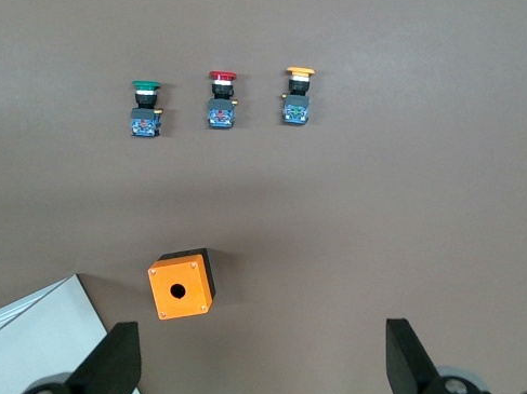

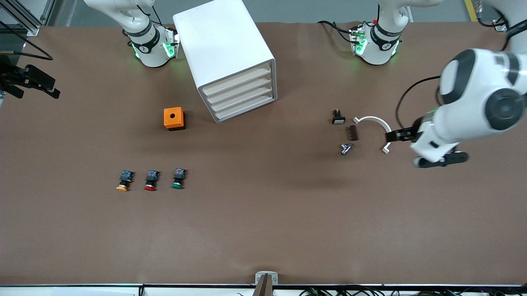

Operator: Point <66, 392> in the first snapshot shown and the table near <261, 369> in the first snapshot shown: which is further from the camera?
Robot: the table near <261, 369> in the first snapshot shown
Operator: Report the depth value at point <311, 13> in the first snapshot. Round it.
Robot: around 0.57 m
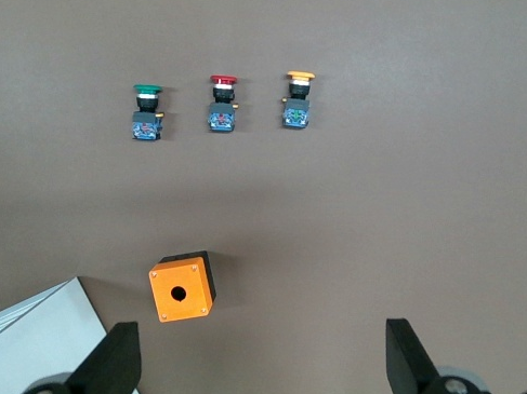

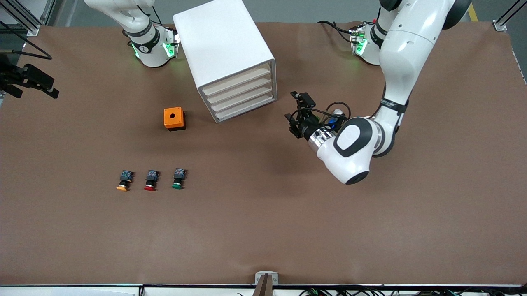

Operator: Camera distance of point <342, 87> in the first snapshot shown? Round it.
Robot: around 0.59 m
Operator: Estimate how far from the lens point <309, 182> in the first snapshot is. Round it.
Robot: around 0.62 m
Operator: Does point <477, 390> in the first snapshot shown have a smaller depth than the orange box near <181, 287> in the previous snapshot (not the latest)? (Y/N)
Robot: Y
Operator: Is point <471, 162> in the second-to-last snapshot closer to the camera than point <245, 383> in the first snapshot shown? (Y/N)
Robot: Y
